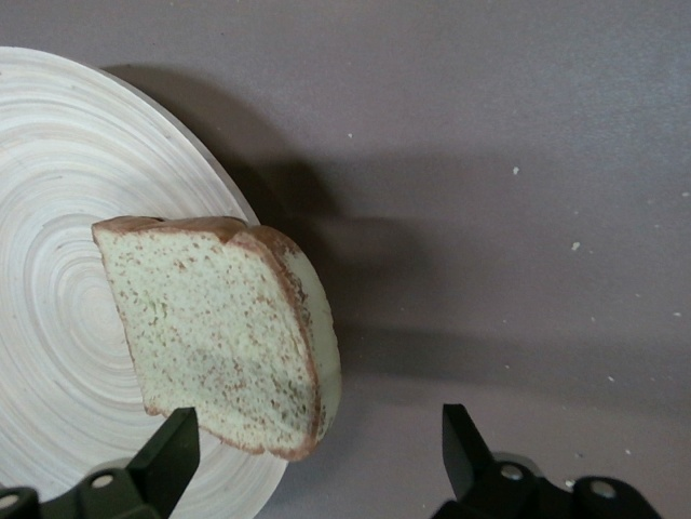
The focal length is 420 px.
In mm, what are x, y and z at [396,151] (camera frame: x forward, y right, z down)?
(193, 23, -51)

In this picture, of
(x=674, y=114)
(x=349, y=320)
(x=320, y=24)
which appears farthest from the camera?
(x=349, y=320)

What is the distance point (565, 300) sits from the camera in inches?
7.35

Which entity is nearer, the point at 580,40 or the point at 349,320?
the point at 580,40

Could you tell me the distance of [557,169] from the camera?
0.174 metres

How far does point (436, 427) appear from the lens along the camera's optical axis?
224mm

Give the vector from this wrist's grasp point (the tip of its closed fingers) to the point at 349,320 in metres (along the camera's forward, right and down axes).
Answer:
(0.060, 0.011, -0.028)

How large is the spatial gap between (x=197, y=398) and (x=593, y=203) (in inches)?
8.01

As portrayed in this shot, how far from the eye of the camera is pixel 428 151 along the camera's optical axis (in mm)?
189

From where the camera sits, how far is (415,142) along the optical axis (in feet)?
0.623

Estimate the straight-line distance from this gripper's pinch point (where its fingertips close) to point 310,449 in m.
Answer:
0.021

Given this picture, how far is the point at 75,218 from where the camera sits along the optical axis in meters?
0.248

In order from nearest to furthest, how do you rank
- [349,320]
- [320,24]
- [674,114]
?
1. [674,114]
2. [320,24]
3. [349,320]

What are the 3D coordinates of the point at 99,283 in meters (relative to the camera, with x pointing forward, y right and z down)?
(0.260, -0.155, 0.014)

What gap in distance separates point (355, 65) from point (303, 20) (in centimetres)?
3.3

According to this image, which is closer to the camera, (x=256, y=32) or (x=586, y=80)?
(x=586, y=80)

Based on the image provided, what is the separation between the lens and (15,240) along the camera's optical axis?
0.876ft

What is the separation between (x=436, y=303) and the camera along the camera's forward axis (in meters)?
0.206

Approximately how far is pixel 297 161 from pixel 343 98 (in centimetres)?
3.8

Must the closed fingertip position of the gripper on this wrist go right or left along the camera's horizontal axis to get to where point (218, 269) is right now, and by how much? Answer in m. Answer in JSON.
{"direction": "left", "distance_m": 0.043}

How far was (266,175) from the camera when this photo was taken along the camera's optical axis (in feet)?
0.715

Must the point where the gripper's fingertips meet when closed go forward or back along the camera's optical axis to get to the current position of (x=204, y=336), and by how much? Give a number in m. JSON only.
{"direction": "forward", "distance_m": 0.027}

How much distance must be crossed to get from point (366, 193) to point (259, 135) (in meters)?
0.063

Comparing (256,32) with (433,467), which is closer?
(256,32)

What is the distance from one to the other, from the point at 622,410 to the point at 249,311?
0.175 m

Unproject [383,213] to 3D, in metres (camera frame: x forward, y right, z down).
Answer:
(0.203, 0.017, -0.023)

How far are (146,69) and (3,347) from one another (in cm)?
22.5
